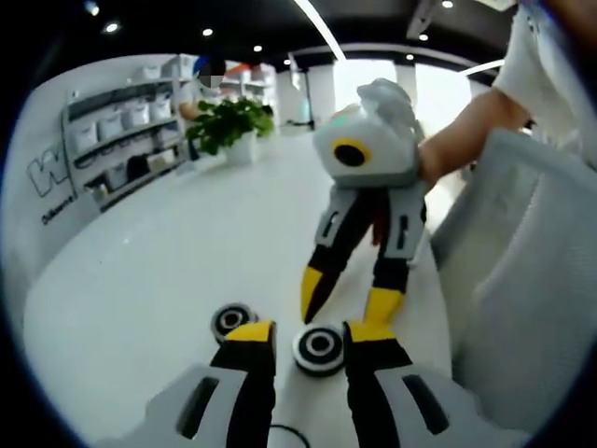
Of pixel (x=289, y=252) and pixel (x=184, y=174), the one in front from the camera's view is pixel (x=289, y=252).
Looking through the camera, pixel (x=358, y=131) is about 11.4 centimeters away.
The estimated depth of pixel (x=211, y=179) from the camera is 61.5 centimeters.
Measured from the camera, pixel (x=229, y=65) is 276.3 centimeters away.
Measured from the camera, pixel (x=348, y=82) is 409.6 centimeters away.
Going straight from pixel (x=348, y=82) to pixel (x=184, y=174) covers 516.3 centimeters.
Looking through the camera, pixel (x=293, y=263) is about 23.0 centimeters away.
